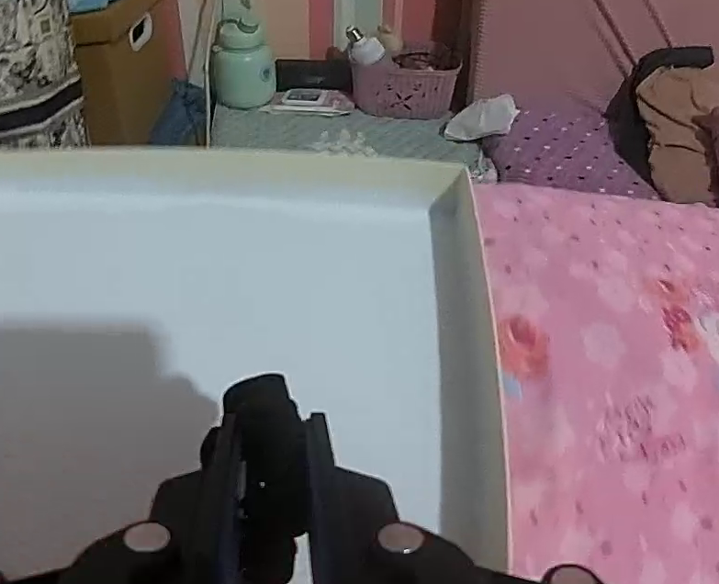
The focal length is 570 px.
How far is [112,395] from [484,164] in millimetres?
743

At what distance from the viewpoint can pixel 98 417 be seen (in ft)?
0.738

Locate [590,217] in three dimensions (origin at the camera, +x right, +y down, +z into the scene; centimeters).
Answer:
(14.7, -4.6, 33.4)

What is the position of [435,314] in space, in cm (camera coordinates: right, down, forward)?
(3.8, 1.1, 27.8)

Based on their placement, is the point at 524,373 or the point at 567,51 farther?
the point at 567,51

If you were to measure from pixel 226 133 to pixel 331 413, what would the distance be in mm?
784

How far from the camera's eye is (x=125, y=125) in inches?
31.99

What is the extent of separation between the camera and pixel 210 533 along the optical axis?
0.080 metres

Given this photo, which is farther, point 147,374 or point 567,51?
point 567,51

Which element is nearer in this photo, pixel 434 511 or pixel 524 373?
pixel 434 511

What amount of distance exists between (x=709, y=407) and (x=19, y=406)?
1.086 feet

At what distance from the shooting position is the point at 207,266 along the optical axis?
0.945ft

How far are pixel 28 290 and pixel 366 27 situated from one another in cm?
89.0

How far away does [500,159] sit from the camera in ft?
2.783

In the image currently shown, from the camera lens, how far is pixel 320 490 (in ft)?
0.315

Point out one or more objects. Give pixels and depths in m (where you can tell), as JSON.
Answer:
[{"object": "white tray", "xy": [175, 241], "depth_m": 0.299}, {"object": "black bead bracelet", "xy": [263, 415]}, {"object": "pink flowered bedspread", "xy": [682, 415], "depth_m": 0.236}]

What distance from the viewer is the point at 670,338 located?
0.266 metres

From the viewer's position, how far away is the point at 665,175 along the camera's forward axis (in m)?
0.793
